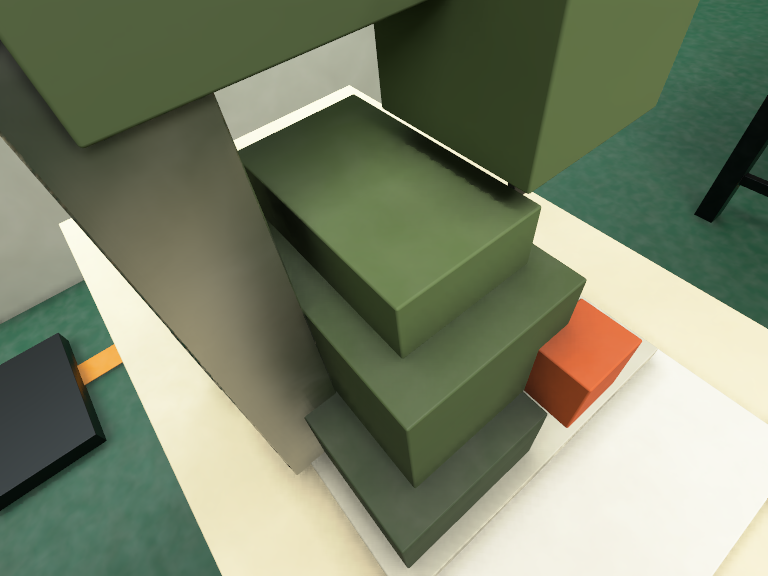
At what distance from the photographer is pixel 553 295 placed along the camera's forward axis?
32.7cm

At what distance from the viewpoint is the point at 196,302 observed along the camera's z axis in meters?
0.264

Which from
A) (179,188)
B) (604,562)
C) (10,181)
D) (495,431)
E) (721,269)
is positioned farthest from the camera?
(721,269)

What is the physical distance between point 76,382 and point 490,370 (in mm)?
1644

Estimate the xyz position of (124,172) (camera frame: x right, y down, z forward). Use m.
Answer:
(-0.115, -0.051, 0.195)

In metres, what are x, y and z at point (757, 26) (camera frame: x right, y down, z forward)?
(2.262, -1.584, 2.676)

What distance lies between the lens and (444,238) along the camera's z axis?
29.0 cm

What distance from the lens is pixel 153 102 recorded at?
0.177 meters

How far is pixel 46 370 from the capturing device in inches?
60.35

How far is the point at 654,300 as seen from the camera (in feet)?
2.110

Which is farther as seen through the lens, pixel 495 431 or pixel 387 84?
pixel 495 431

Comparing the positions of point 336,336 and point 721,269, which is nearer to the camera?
point 336,336

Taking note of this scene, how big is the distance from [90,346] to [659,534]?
1.829 meters

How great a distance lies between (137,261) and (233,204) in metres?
0.056

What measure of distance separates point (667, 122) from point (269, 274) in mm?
2522

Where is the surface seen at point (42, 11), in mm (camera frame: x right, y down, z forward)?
(-109, -88, 141)

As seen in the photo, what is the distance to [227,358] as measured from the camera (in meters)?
0.311

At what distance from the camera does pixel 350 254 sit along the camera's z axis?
0.289 m

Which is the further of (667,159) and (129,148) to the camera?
(667,159)

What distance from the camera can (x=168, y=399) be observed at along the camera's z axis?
0.616 meters

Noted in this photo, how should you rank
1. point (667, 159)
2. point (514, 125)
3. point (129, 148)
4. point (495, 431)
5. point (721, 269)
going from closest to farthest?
point (129, 148) → point (514, 125) → point (495, 431) → point (721, 269) → point (667, 159)

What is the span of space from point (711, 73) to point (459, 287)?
2971 millimetres

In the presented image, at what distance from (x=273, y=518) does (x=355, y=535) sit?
98 mm
